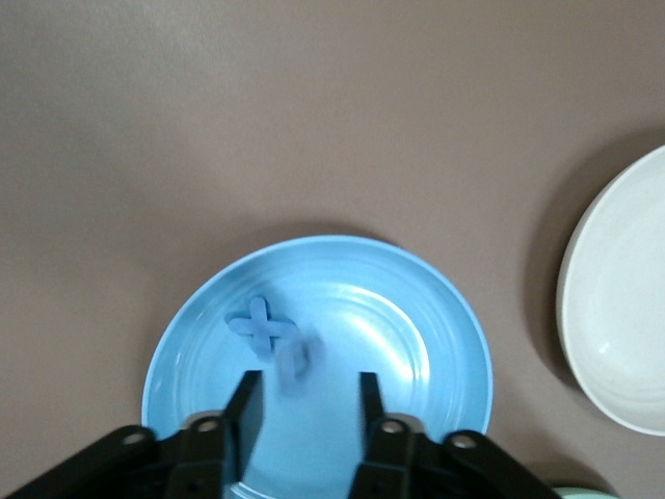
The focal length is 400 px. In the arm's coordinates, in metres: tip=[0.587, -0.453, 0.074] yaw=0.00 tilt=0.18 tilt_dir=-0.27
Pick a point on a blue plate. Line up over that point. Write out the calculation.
Blue plate: at (372, 309)
Going straight down, the gripper lands at: (296, 343)
Offset right in the picture ≈ 0.046 m
Offset up in the picture ≈ 0.018 m
Picture right, in the arm's axes = (cos(yaw), sin(yaw)) = (cos(0.00), sin(0.00)) = (1.000, 0.000)
Picture up, in the arm's axes = (-sin(yaw), cos(yaw)) = (0.000, 1.000)
Move = offset right * picture right + offset up * picture up = 0.046 * (1.000, 0.000) + 0.018 * (0.000, 1.000) = (0.046, 0.018) m
New position = tip + move = (0.587, -0.453) + (0.046, 0.018) = (0.633, -0.435) m
Distance to move = sqrt(0.046^2 + 0.018^2) = 0.049 m
Lined up already (within 0.02 m)? 0.049 >= 0.02, so no
